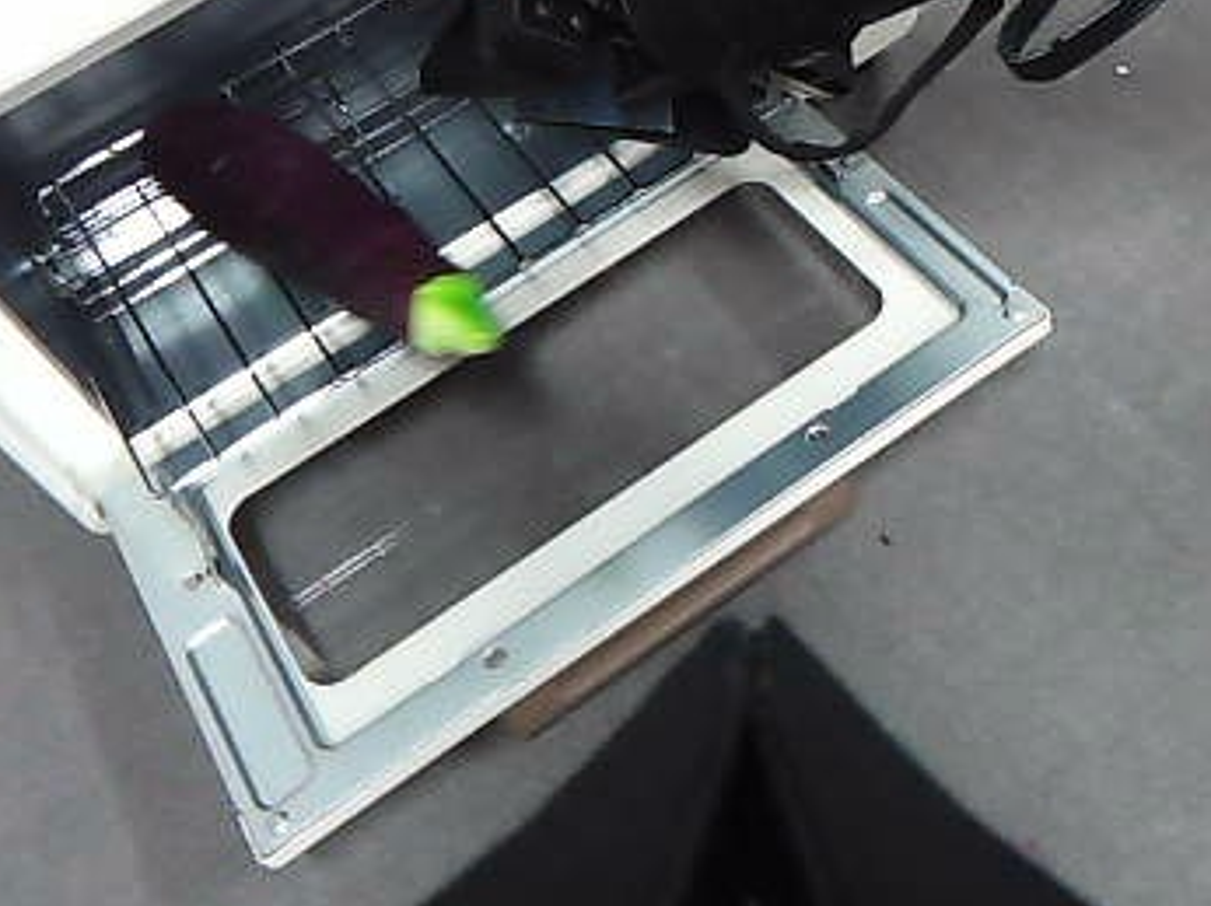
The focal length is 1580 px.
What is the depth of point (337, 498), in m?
0.583
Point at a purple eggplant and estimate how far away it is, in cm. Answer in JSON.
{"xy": [288, 204], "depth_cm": 53.4}
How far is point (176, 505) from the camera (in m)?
0.533
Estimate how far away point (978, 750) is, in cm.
47.9
